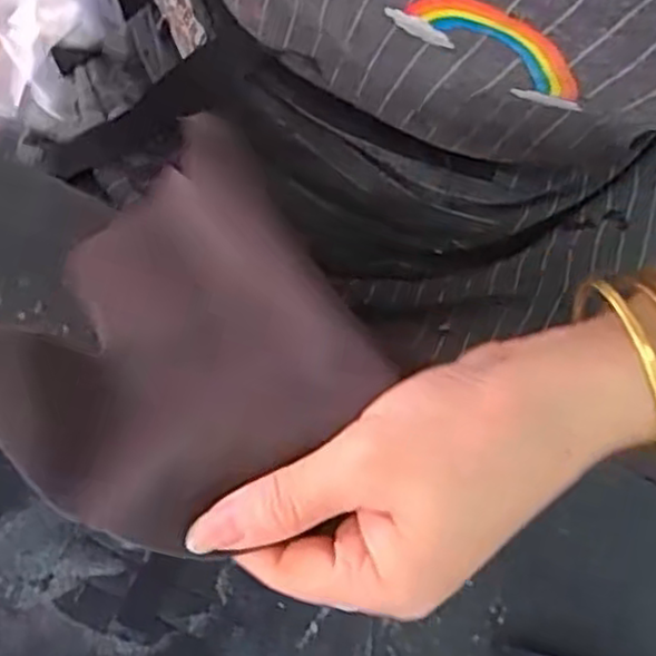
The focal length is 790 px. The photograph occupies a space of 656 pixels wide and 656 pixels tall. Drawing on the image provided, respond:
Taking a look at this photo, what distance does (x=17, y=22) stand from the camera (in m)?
0.646

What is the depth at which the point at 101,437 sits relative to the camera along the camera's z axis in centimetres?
24.8

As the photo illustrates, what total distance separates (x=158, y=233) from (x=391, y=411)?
134 mm

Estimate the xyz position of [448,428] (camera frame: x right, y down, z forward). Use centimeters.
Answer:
(3.2, 2.7, 21.2)

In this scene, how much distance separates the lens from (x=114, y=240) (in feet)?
1.005

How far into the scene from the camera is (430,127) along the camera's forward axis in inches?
12.96

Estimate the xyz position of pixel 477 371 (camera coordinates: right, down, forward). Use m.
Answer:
(0.042, 0.012, 0.224)

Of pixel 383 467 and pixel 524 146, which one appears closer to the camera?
pixel 383 467

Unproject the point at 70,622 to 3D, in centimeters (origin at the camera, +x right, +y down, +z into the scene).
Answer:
(-10.2, 11.7, 31.0)

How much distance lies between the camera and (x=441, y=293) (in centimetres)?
41.2

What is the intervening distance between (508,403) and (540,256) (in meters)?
0.197

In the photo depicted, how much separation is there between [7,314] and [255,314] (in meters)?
0.134

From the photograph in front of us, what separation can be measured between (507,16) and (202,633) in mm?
249

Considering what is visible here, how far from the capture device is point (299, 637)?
315 millimetres

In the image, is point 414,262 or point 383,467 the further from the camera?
point 414,262

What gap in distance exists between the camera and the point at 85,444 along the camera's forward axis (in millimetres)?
246

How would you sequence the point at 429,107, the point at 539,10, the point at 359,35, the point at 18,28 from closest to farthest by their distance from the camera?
1. the point at 539,10
2. the point at 359,35
3. the point at 429,107
4. the point at 18,28

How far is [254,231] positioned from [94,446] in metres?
0.087

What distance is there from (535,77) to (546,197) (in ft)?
0.520

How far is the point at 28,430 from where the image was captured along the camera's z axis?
9.73 inches

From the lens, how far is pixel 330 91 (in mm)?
357

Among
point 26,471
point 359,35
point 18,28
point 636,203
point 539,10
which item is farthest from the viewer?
point 18,28

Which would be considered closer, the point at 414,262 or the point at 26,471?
the point at 26,471
